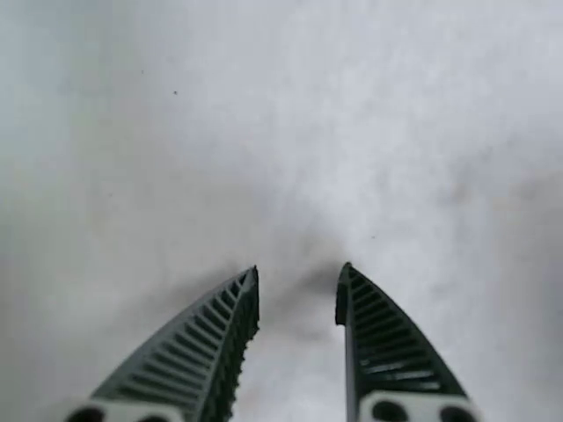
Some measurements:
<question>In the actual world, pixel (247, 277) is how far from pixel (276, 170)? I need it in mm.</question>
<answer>35</answer>
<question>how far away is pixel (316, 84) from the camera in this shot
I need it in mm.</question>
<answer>126</answer>
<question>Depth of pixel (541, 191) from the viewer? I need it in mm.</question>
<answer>122</answer>
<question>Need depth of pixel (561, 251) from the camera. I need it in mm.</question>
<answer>122</answer>
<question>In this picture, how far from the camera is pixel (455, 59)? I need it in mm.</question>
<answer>123</answer>
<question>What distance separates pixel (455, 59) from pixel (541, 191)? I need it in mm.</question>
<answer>48</answer>
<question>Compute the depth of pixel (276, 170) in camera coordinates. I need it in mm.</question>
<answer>129</answer>
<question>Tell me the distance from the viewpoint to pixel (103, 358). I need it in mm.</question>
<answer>137</answer>
